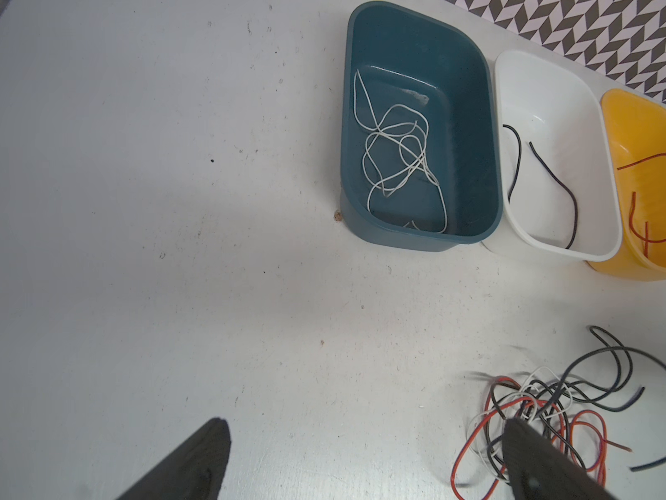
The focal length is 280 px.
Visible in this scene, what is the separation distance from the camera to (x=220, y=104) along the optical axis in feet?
1.08

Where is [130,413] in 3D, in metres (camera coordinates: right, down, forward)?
(-0.154, 0.118, 0.219)

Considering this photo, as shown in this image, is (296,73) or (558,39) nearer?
(296,73)

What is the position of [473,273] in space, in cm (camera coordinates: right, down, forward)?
(17.2, 2.7, 32.2)

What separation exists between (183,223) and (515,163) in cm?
42.6

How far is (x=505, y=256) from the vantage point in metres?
0.33

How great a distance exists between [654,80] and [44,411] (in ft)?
3.19

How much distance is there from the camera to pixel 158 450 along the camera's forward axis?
8.45 inches

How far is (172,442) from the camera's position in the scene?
0.22 m

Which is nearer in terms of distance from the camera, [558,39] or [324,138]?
[324,138]

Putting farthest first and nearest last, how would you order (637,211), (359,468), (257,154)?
(637,211) → (257,154) → (359,468)

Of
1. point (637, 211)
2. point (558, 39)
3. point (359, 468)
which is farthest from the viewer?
point (558, 39)

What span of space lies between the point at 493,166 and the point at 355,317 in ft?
0.67

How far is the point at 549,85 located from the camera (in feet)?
1.27

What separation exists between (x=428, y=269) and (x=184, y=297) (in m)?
0.25

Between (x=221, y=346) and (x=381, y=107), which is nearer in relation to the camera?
(x=221, y=346)

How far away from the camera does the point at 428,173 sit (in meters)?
0.35

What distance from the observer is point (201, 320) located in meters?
0.25

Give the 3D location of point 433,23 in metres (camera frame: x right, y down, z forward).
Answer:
(0.118, -0.242, 0.333)

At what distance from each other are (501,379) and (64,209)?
1.444 feet

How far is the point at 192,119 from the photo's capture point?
31.5 centimetres

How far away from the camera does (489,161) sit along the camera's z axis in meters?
0.29

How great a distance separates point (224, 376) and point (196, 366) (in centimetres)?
2.3
